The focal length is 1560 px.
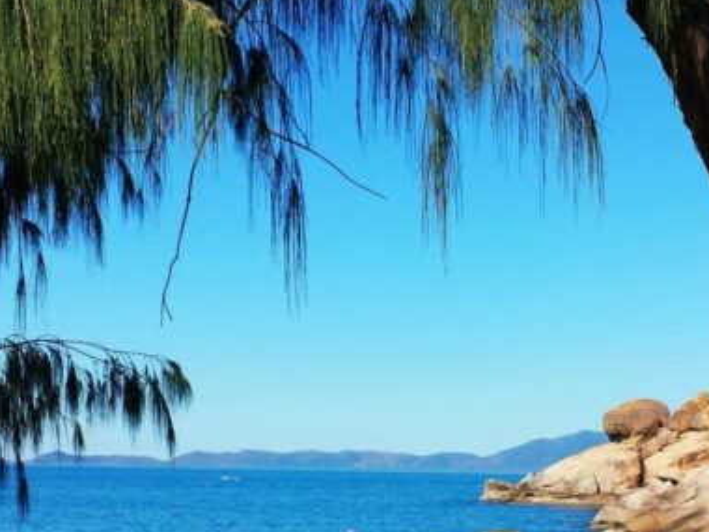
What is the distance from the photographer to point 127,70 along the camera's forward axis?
11.1 feet

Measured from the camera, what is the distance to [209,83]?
347 cm

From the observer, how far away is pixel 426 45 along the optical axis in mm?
4795

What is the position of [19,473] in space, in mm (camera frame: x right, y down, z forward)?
(-1160, 720, 5425)

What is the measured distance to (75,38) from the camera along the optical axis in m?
3.36

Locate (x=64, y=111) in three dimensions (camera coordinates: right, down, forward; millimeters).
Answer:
(-613, -326, 3365)

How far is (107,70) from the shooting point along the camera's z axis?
3.47m

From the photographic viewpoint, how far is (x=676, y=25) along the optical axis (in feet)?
13.3

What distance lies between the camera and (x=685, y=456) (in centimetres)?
7690

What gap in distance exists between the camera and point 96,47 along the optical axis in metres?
3.43

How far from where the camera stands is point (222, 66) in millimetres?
3484

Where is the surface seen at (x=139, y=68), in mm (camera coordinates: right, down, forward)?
(-468, -429, 3456)
